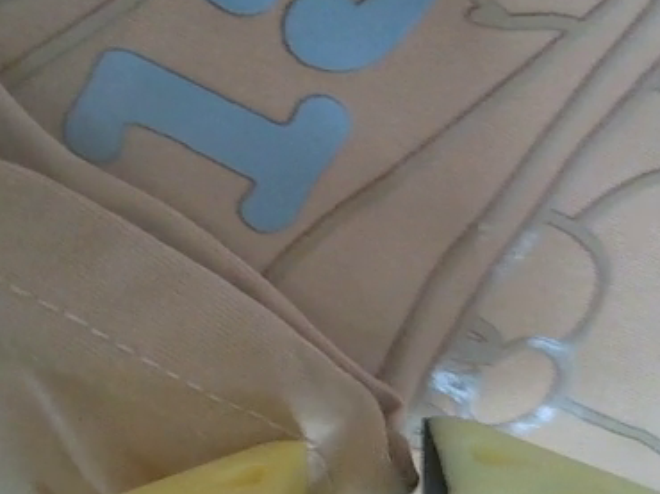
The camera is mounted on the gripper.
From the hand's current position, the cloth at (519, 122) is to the right.
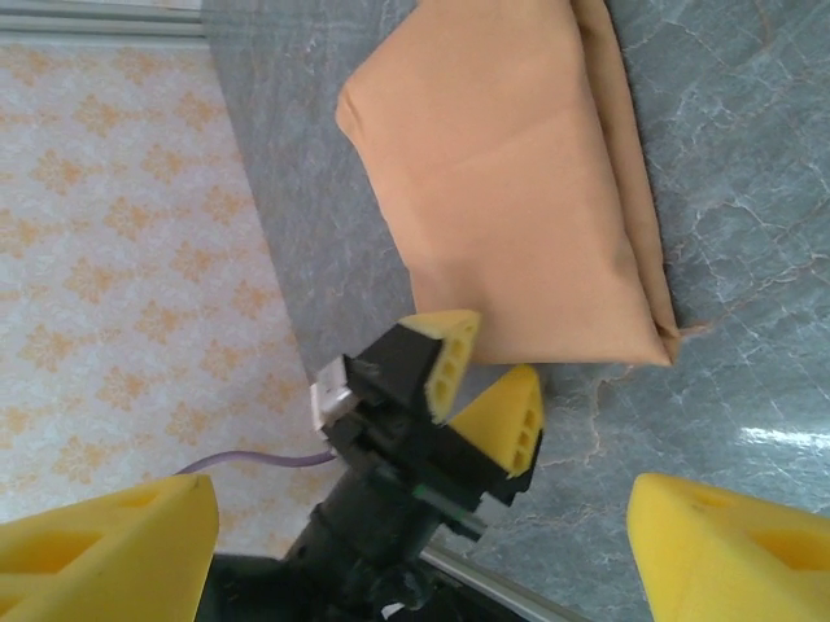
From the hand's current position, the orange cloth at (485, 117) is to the right.
